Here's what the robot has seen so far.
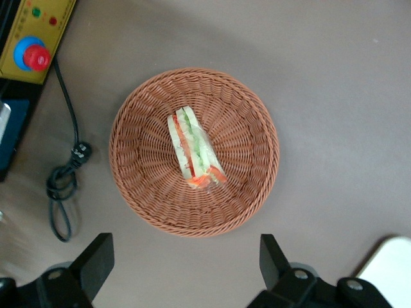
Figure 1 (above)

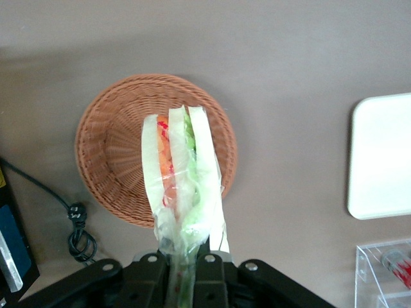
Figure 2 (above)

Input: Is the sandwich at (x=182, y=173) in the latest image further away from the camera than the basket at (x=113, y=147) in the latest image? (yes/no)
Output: No.
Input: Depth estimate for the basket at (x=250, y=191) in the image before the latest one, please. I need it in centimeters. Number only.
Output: 44.1
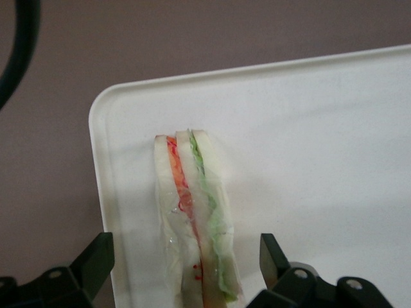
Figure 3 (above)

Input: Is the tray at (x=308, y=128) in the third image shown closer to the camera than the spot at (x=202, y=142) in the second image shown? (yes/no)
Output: No.
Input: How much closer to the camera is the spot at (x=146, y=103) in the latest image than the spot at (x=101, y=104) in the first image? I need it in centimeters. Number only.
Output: 25.2
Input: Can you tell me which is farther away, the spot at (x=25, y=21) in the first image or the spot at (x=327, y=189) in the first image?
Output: spot at (x=327, y=189) in the first image
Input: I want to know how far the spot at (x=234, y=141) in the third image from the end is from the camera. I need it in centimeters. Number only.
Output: 44.9
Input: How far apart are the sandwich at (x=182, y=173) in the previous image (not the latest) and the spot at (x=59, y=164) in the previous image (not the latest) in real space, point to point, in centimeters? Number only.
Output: 45.9
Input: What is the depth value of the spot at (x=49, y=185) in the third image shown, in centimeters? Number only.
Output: 24.6
